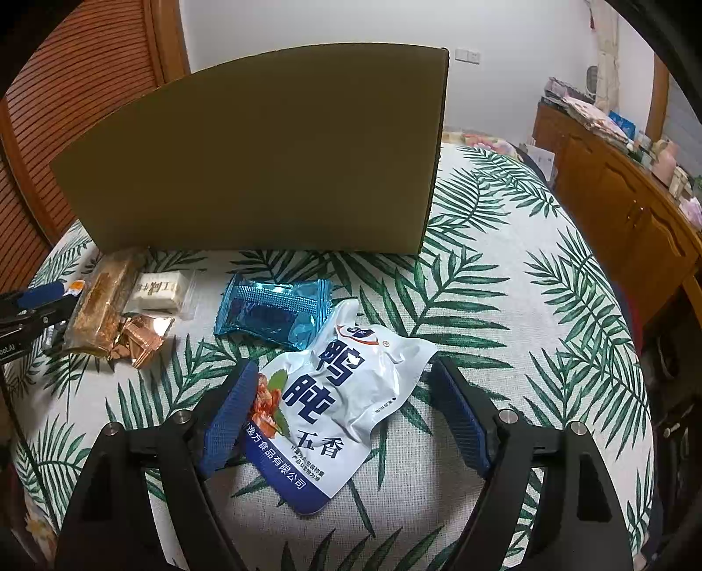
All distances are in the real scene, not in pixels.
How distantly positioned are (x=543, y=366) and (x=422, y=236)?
106mm

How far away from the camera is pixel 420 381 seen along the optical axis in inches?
4.64

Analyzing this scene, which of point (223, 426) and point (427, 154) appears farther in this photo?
point (427, 154)

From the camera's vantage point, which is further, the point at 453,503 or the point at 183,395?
the point at 183,395

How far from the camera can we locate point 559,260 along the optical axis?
163 millimetres

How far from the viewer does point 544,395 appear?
4.10 inches

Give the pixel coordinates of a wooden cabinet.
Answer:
[623, 207]

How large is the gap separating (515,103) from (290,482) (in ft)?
7.452

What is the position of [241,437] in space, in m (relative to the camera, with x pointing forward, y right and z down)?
(0.099, -0.044, 0.063)

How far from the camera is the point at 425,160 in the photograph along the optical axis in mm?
115

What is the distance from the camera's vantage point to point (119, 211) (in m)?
0.151

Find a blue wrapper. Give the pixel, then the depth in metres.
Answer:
(274,312), 0.131 metres

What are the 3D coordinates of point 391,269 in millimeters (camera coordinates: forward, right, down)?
(163, 29, -13)

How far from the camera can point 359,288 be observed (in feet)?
0.506

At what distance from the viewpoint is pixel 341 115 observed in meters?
0.101

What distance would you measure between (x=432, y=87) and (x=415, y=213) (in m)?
0.071

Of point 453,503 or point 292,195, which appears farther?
point 292,195

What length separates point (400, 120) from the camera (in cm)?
10.0

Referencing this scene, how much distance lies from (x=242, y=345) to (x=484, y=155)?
341 millimetres
